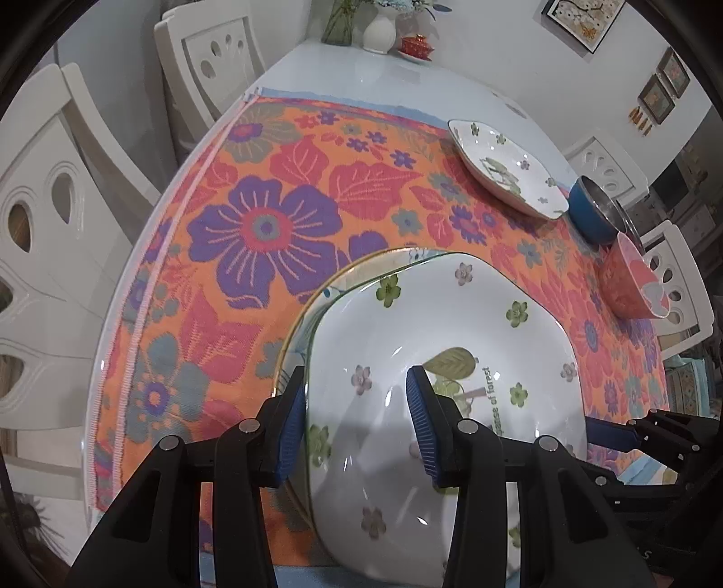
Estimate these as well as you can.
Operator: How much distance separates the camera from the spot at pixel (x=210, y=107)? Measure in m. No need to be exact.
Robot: Somewhere near 0.33 metres.
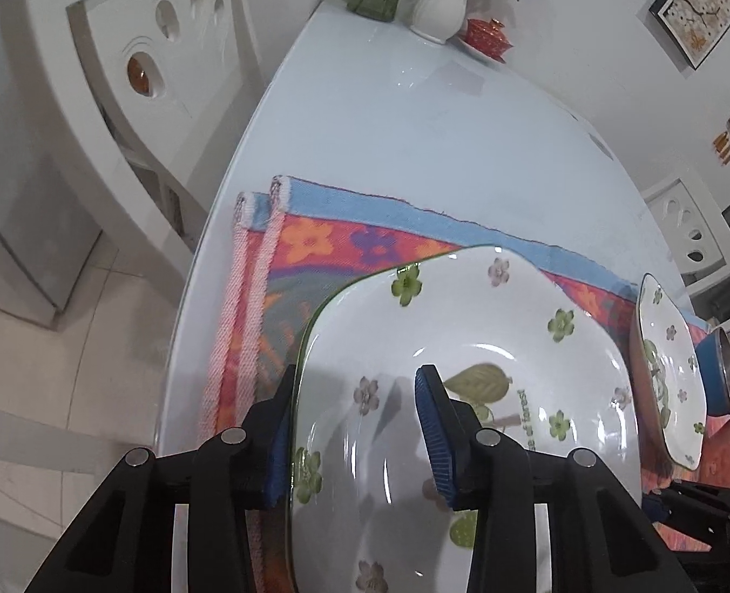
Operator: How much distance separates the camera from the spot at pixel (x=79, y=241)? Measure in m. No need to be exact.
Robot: Somewhere near 0.71 metres.
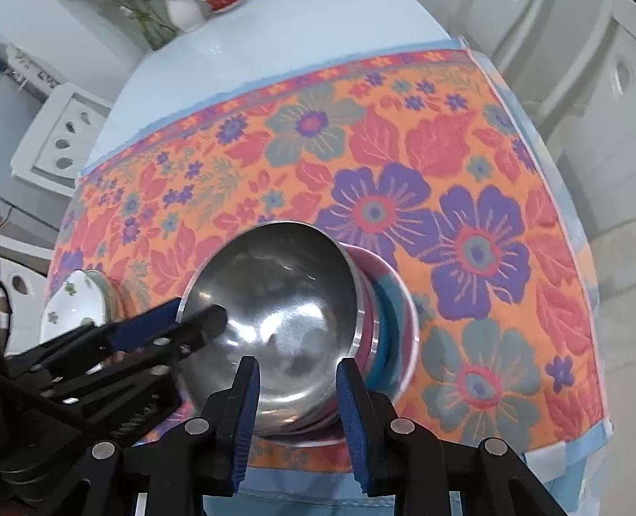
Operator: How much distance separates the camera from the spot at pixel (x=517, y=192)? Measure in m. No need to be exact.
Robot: Somewhere near 0.24 metres.
